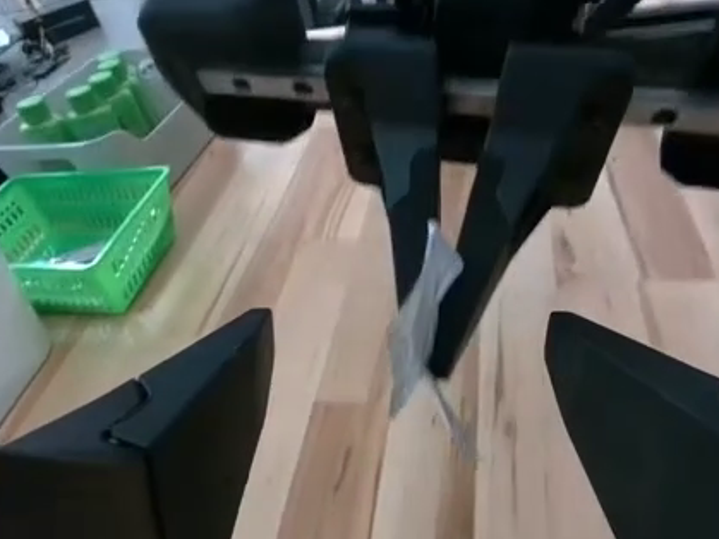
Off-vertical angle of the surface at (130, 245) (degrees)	12
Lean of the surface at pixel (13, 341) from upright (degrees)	6
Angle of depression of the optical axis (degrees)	40
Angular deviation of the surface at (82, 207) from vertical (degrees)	6
